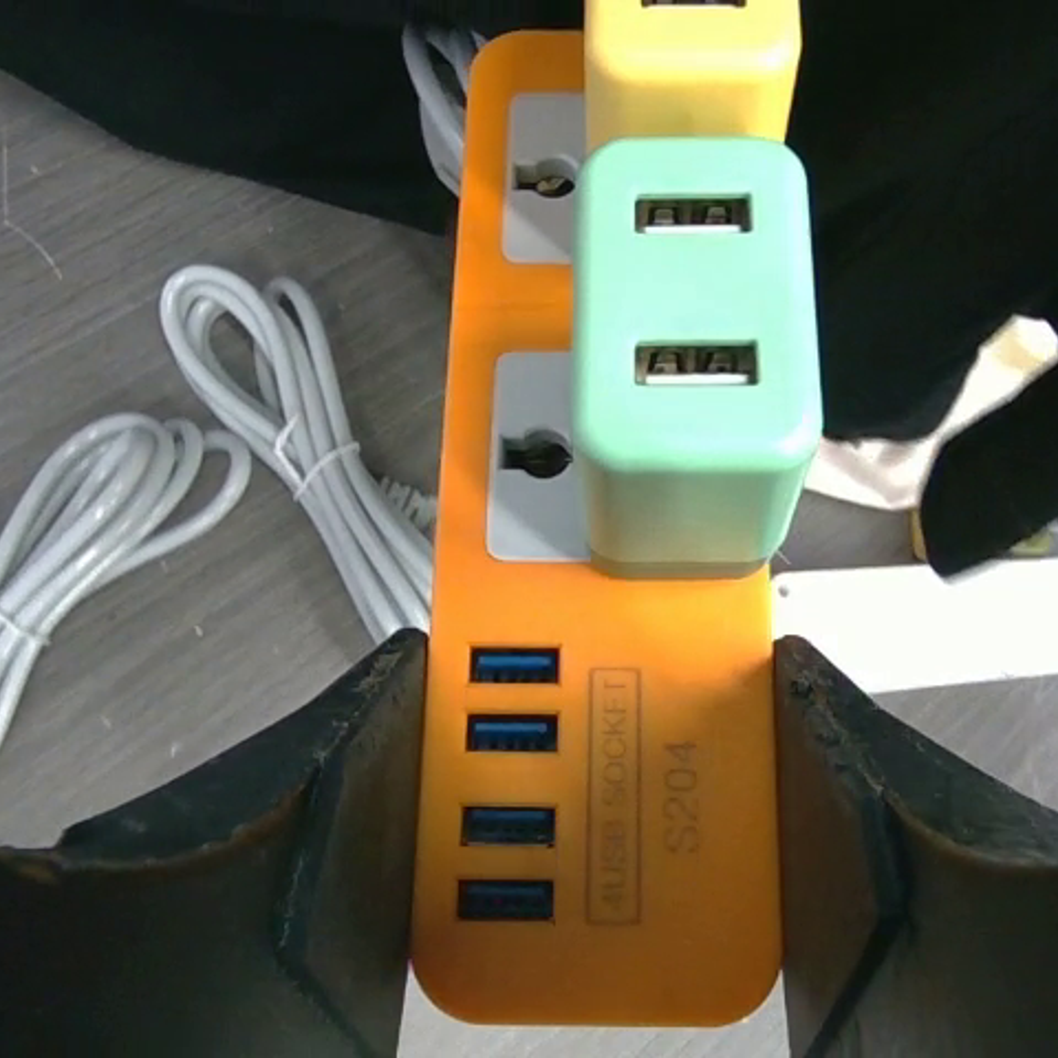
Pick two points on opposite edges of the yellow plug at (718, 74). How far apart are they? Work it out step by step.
Physical size ~ 2.3 cm
Edges: (585, 74), (794, 74)
Apparent size = 794 - 585 = 209 px
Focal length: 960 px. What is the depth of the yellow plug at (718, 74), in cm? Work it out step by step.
Depth = focal length * physical size / apparent size = 960 * 2.3 / 209 = 10.6 cm
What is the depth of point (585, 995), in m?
0.118
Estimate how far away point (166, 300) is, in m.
0.336
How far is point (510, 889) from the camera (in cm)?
12.1
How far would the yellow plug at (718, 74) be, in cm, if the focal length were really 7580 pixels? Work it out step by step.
Depth = focal length * physical size / apparent size = 7580 * 2.3 / 209 = 83.4 cm
